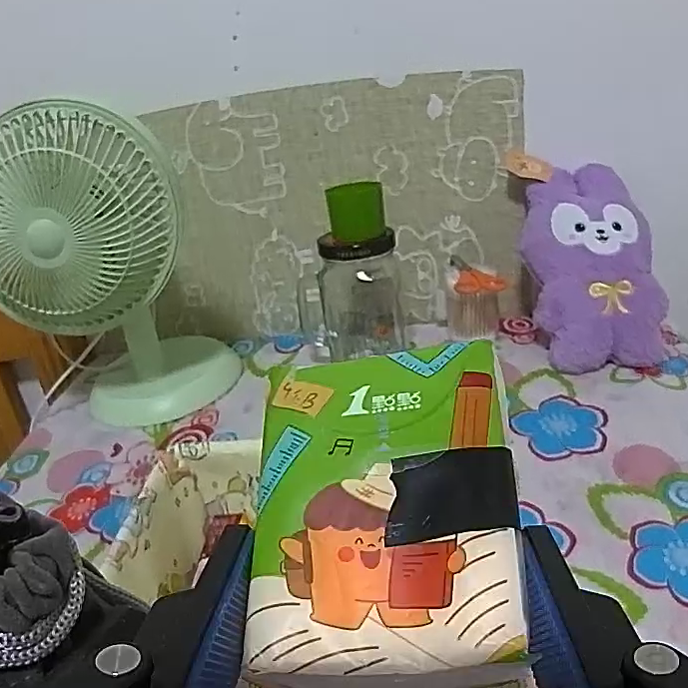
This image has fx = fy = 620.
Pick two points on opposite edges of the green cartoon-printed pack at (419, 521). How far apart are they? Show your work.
Real size ≈ 4.7 cm
Opposite edges: (256, 533), (516, 514)
Apparent size = √((516 − 256)² + (533 − 514)²) = 261 px
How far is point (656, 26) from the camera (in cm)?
54.1
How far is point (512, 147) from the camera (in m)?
0.617
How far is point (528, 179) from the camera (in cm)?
60.3
